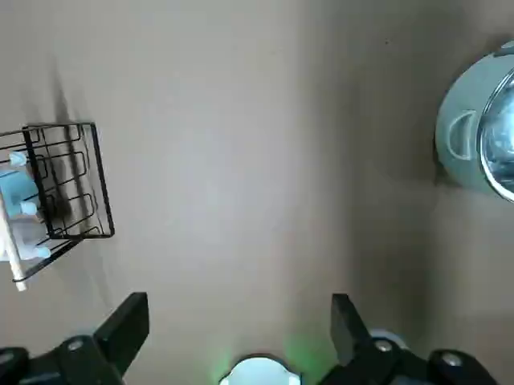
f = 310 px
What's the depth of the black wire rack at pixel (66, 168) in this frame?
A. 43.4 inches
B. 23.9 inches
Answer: B
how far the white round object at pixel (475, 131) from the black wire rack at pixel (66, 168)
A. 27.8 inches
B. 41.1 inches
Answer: A
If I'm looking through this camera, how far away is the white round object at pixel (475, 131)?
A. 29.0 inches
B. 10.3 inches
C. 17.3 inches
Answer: C
